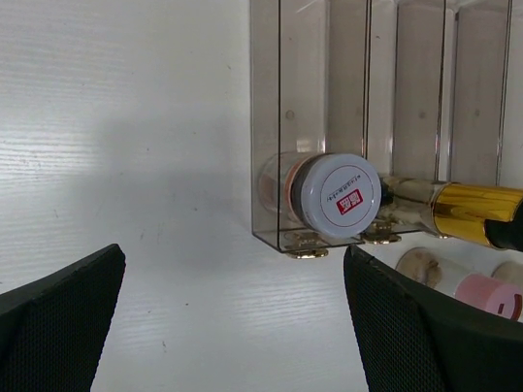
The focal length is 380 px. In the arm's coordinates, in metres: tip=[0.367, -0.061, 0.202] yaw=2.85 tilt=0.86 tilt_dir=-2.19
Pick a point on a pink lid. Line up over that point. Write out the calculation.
Pink lid: at (495, 296)
Spot straight below the gripper: (163, 208)
Offset right in the picture: about 0.267 m
Offset up in the picture: about -0.074 m
Picture right, in the arm's axes = (cos(yaw), sin(yaw)) = (cos(2.85), sin(2.85)) = (-0.958, 0.287)
Picture up, in the arm's axes = (-sin(yaw), cos(yaw)) = (-0.287, -0.958)
Move = offset right * picture right + offset up * picture up = 0.267 * (-0.958, 0.287) + (-0.074) * (-0.287, -0.958) = (-0.235, 0.148) m
Target = tip + move = (0.367, -0.061) + (-0.235, 0.148) = (0.132, 0.087) m
Length of the move = sqrt((-0.235)^2 + 0.148^2) = 0.278 m
Lined up already (within 0.02 m)? 0.278 >= 0.02, so no
